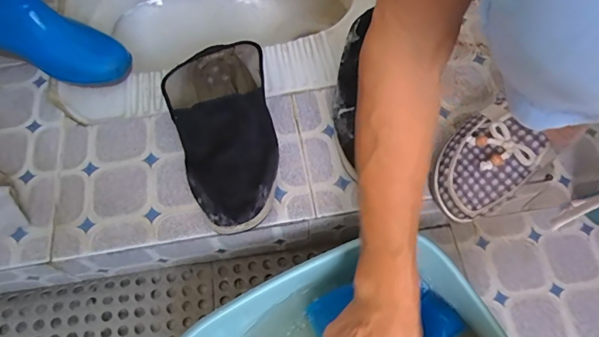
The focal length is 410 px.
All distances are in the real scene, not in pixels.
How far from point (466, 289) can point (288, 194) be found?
0.227 meters

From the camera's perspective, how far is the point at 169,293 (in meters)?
0.525

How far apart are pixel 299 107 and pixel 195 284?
10.67 inches

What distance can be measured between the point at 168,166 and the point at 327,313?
26.1 centimetres

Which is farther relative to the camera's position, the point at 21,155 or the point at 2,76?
the point at 2,76

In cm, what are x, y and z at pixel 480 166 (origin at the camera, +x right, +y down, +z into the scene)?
(19.8, -0.2, 44.8)

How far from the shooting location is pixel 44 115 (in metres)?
0.566

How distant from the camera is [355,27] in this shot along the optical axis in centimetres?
57.2

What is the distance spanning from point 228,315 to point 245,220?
98 mm

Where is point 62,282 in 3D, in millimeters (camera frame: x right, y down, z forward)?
(-311, 150, 529)

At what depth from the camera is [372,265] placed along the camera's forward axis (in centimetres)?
35.6

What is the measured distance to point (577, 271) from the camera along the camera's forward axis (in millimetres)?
545

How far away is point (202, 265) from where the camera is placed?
21.51 inches

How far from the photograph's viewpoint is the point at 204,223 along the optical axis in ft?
1.542

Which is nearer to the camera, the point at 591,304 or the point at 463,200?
the point at 463,200

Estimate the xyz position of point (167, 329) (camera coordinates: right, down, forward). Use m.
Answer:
(-0.167, 0.204, 0.506)

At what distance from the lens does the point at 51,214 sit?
0.488m

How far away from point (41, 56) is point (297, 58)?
1.165 ft

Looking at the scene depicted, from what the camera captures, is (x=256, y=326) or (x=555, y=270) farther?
(x=555, y=270)

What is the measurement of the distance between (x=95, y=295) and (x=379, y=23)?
18.80 inches

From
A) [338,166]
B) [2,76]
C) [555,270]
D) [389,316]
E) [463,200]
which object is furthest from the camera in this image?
[2,76]

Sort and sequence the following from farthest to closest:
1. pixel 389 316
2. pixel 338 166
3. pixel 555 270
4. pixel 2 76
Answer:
pixel 2 76
pixel 555 270
pixel 338 166
pixel 389 316

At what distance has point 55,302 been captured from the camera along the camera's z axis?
1.704 feet
